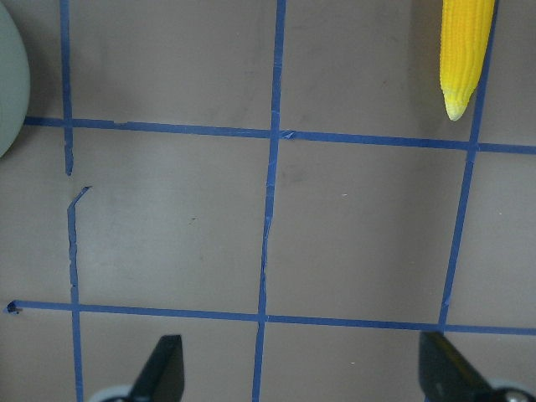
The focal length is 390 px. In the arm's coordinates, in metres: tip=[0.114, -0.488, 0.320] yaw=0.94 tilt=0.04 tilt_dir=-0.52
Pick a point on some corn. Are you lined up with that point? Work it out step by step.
Corn: at (466, 24)
Going straight down, the gripper lands at: (280, 212)
Gap right in the image ≈ 0.187 m
Gap up in the image ≈ 0.196 m
Image right, in the arm's axes = (cos(yaw), sin(yaw)) = (cos(0.94), sin(0.94)) = (0.590, 0.808)
Image up, in the arm's axes = (-sin(yaw), cos(yaw)) = (-0.808, 0.590)
Move = gap right × image right + gap up × image up = 0.187 × (0.590, 0.808) + 0.196 × (-0.808, 0.590) = (-0.048, 0.267) m
Goal = tip + move = (0.114, -0.488) + (-0.048, 0.267) = (0.066, -0.221) m
Distance to move = √((-0.048)² + 0.267²) = 0.271 m
Lined up (within 0.02 m)? 0.271 ≥ 0.02, so no
